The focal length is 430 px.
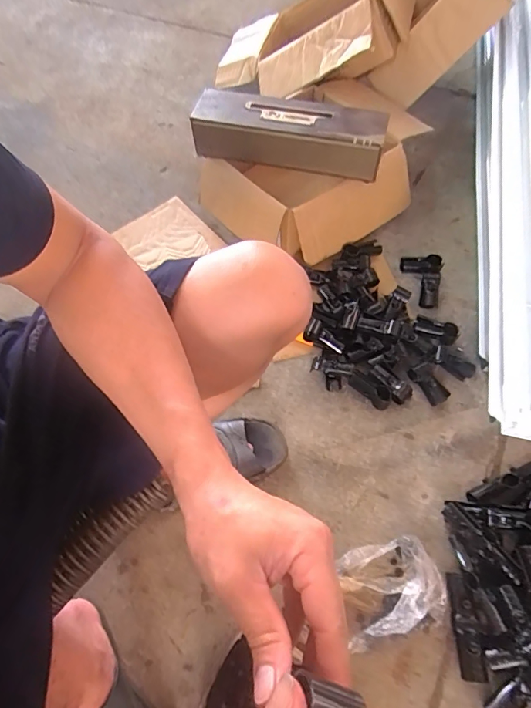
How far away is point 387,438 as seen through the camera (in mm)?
751

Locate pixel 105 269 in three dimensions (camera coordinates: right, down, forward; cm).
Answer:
(-13.7, -7.2, 36.9)

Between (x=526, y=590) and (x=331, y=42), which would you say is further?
(x=331, y=42)

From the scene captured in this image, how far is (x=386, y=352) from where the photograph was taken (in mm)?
802

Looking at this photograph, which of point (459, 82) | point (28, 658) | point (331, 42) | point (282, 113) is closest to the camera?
point (28, 658)

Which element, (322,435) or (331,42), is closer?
(322,435)

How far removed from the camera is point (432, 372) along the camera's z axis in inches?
31.41

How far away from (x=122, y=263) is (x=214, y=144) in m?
0.641

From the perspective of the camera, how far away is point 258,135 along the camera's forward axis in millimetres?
857

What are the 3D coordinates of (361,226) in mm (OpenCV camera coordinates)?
(203, -270, 911)

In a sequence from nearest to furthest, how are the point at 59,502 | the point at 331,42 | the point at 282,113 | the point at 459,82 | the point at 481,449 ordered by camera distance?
the point at 59,502
the point at 481,449
the point at 282,113
the point at 331,42
the point at 459,82

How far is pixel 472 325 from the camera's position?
85.5 centimetres

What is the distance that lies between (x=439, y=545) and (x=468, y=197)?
30.29 inches

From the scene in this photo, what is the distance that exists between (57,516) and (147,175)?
0.921m

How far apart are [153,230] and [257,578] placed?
91.7 cm

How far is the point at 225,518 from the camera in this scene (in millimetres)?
269

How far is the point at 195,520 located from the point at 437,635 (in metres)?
0.532

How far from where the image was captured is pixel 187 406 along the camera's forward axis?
0.327 m

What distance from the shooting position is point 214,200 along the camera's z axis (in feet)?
3.307

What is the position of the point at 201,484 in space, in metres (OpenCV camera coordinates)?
(-0.044, 0.089, 0.292)

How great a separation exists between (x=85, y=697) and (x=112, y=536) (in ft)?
0.595

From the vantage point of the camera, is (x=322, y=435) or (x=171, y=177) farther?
(x=171, y=177)

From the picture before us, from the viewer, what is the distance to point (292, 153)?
2.829ft
